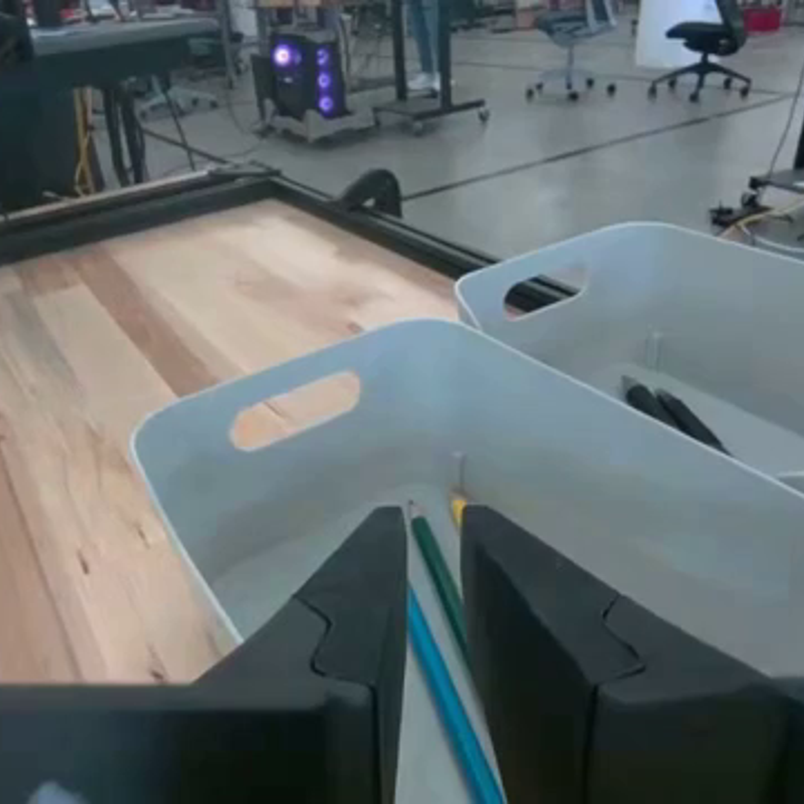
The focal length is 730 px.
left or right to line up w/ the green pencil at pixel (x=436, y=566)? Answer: Right!
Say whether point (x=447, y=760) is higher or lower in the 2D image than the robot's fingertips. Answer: In the 2D image, point (x=447, y=760) appears lower than the robot's fingertips.
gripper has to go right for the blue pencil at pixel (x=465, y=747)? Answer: Yes
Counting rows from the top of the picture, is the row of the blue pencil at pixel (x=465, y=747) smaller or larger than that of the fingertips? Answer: The row number is larger for the blue pencil at pixel (x=465, y=747).
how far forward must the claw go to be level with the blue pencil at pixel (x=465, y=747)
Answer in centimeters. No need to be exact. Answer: Still 7 centimeters.
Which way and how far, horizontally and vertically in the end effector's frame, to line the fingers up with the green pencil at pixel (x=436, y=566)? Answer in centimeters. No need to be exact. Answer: You'd move 2 centimeters right and 11 centimeters down.
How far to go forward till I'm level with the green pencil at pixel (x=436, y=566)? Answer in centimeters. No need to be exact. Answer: Looks like 15 centimeters.
